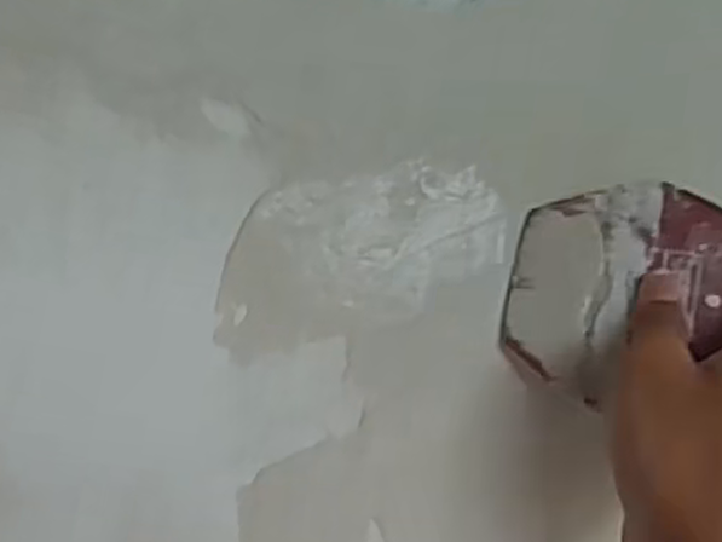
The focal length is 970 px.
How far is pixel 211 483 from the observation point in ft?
1.269

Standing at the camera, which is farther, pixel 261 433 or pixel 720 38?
pixel 720 38

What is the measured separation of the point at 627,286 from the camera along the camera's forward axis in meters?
0.407

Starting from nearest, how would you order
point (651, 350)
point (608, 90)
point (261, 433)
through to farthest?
point (651, 350) < point (261, 433) < point (608, 90)

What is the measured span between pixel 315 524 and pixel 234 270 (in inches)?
4.31

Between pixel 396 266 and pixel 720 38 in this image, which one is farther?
pixel 720 38

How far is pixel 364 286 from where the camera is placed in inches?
16.03

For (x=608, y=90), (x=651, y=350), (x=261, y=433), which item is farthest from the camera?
(x=608, y=90)

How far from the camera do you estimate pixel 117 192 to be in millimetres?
380

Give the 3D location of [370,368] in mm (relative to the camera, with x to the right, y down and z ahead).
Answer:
(4, 41, 407)

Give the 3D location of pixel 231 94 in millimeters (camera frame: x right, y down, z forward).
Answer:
(-53, -72, 393)

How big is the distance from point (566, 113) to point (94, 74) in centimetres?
20.5

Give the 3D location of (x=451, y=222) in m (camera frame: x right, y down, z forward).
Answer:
(0.039, -0.021, 0.418)

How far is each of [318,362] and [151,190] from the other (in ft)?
0.319

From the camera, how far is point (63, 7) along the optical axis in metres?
0.375

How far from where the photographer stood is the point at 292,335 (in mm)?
398

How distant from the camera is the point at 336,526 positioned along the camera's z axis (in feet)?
1.311

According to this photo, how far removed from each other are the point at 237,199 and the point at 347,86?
6.7 cm

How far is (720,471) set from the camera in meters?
0.324

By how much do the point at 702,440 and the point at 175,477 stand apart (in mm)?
199

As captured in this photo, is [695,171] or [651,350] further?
[695,171]

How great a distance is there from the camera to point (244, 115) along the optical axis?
39.4 centimetres

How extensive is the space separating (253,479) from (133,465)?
48mm
